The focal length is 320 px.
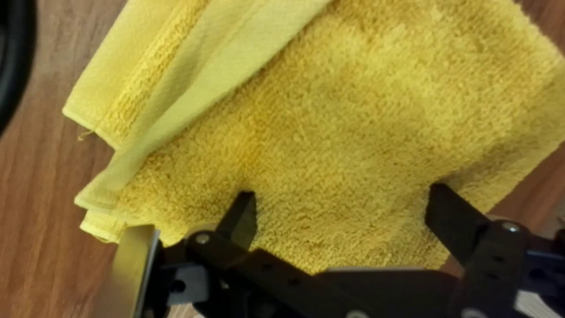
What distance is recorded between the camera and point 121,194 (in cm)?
15.3

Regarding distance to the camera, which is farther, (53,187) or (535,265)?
(53,187)

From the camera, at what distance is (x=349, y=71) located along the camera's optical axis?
0.438 ft

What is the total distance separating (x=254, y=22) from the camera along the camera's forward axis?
4.80 inches

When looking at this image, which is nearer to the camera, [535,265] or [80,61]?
[535,265]

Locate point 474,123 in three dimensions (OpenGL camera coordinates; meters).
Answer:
(0.082, 0.016, -0.140)

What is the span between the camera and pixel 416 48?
0.438 feet

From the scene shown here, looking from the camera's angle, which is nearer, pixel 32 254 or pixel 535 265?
pixel 535 265

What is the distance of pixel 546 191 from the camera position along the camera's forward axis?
0.517 ft

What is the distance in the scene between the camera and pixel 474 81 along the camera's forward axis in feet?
0.450

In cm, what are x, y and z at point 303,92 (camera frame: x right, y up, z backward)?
(0.8, 2.9, -13.8)

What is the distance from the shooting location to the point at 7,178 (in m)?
0.159

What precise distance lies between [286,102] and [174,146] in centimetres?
5.4

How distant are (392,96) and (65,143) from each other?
15.3cm

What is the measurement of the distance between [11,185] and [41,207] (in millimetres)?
17

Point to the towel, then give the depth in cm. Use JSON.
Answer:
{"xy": [353, 110], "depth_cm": 13.8}

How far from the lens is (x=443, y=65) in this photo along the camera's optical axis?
0.445ft

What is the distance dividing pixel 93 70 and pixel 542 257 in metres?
0.179
